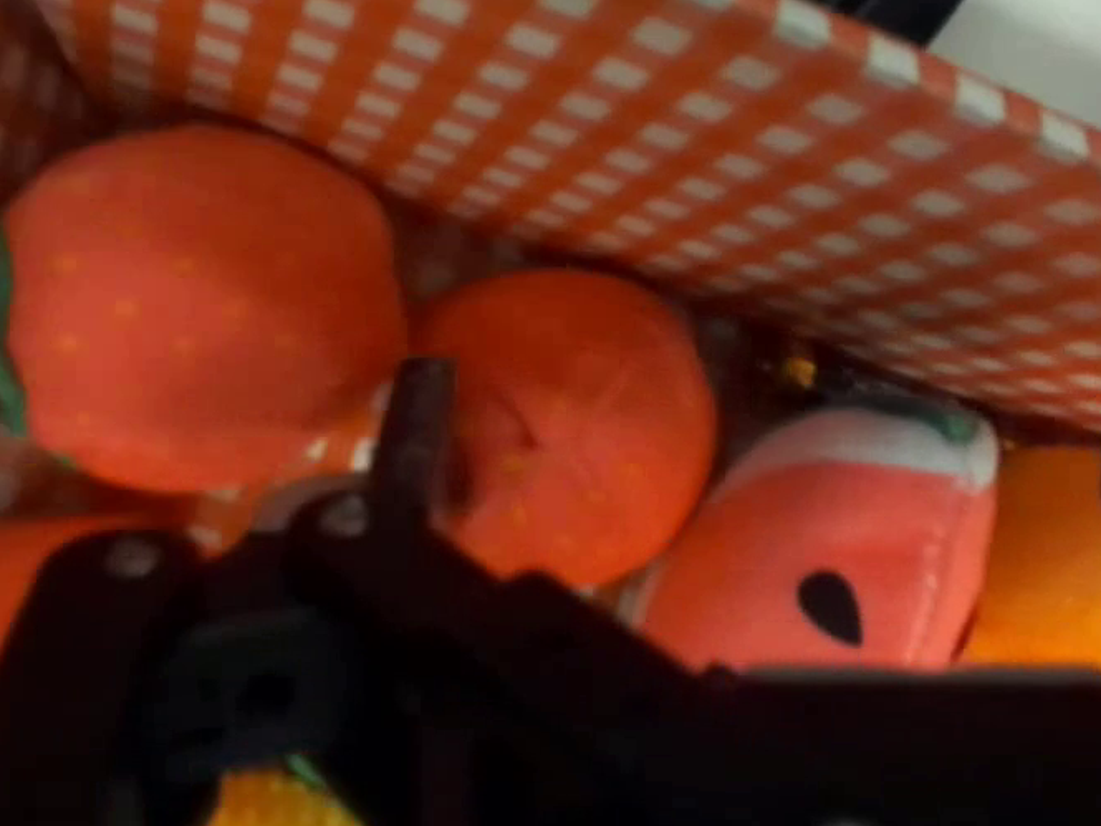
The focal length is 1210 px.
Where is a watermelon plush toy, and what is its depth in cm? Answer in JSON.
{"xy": [828, 553], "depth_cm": 17.0}
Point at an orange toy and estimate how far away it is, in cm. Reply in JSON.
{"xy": [1078, 570], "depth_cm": 18.7}
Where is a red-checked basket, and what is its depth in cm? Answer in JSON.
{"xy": [475, 5], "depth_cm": 13.4}
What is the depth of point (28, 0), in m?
0.174
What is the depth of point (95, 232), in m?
0.161
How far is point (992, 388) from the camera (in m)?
0.206
